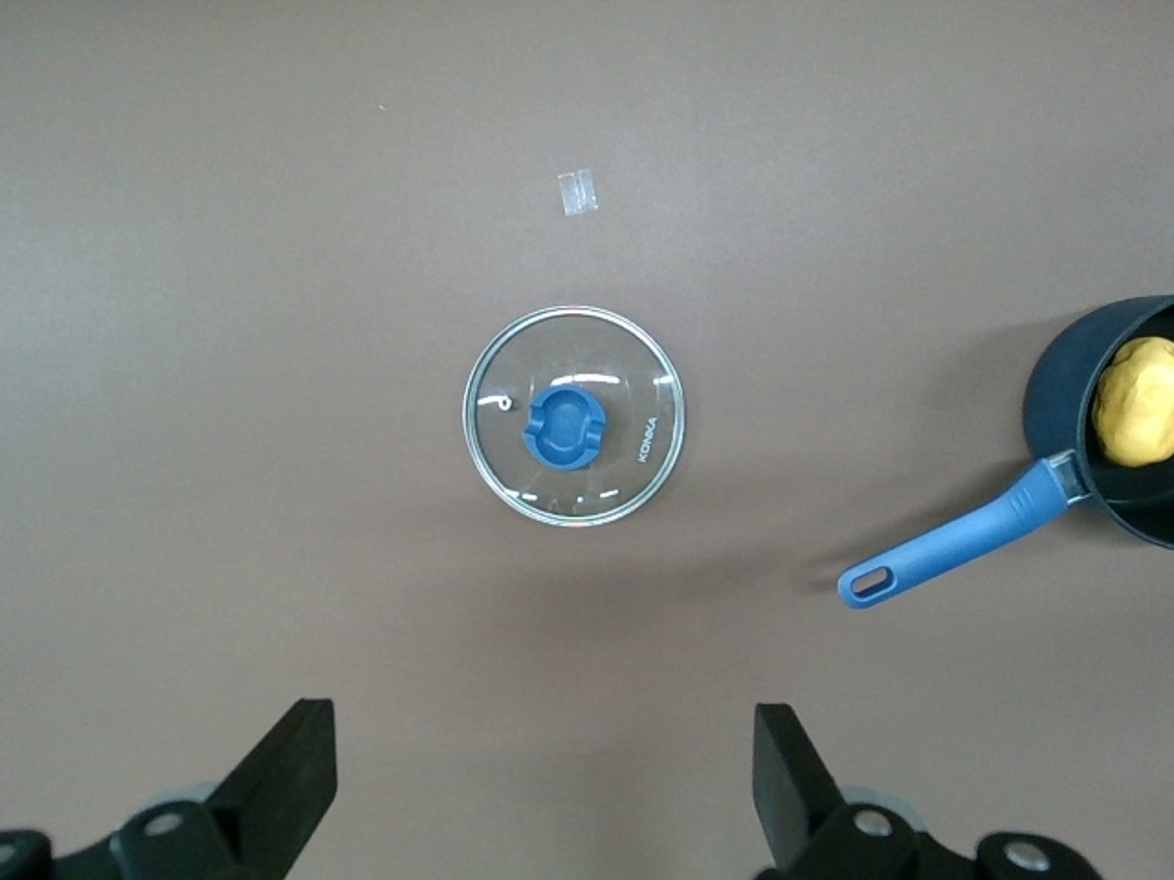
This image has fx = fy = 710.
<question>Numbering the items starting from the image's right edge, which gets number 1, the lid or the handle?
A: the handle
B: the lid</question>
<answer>A: the handle</answer>
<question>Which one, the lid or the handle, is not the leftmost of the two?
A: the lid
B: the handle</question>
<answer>B: the handle</answer>
